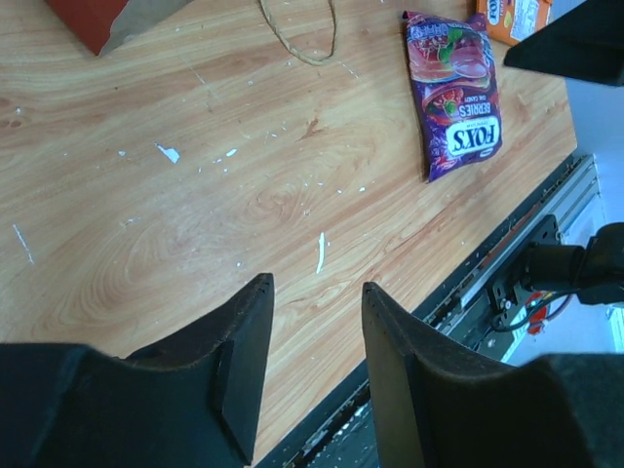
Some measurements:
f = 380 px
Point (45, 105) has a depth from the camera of 20.2 cm.
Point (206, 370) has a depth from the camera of 6.5 cm.
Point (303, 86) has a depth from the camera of 30.2 cm.
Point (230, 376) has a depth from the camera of 8.2 cm.
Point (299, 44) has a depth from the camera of 30.0 cm.
